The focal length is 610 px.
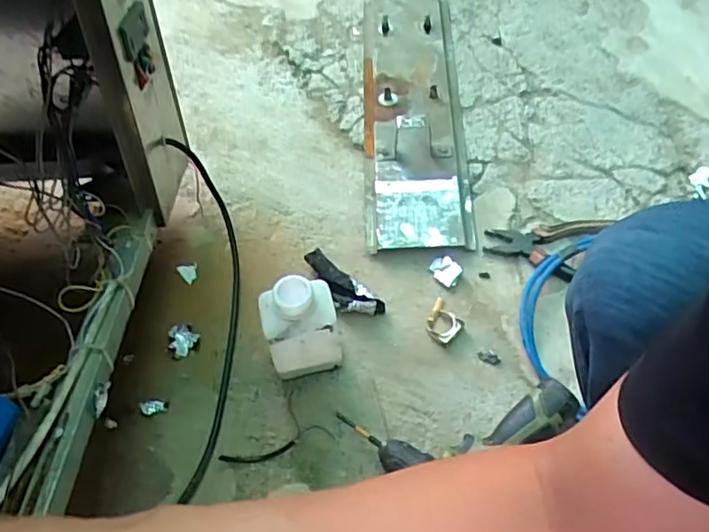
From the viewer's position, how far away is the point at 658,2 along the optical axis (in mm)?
1039

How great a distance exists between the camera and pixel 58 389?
0.523m

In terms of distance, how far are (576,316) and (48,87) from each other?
1.909ft

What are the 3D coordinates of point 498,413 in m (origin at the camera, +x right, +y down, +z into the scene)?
(0.167, 0.171, 0.711)

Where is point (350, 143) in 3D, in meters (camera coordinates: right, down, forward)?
(-0.006, -0.187, 0.932)

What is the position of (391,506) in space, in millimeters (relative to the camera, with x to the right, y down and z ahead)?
(21, 137, 350)

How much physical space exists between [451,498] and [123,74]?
0.522 meters

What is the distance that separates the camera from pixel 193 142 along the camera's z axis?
91.8cm

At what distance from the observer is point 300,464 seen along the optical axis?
2.237 feet

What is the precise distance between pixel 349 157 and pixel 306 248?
173 mm

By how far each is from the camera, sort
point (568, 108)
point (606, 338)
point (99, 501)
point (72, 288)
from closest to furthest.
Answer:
point (606, 338) < point (72, 288) < point (99, 501) < point (568, 108)

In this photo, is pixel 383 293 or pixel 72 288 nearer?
pixel 72 288

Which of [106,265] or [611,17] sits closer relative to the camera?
[106,265]

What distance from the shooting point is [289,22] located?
1.068m

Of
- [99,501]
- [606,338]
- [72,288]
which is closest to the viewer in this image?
[606,338]

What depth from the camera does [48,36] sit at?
63.9 cm

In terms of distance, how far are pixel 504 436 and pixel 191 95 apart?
0.700m

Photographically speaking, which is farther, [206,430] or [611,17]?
[611,17]

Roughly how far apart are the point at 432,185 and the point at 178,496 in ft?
1.660

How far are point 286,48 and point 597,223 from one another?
582mm

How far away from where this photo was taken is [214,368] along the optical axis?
29.31 inches

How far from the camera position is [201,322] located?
30.46 inches

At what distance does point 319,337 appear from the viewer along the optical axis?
0.663 m
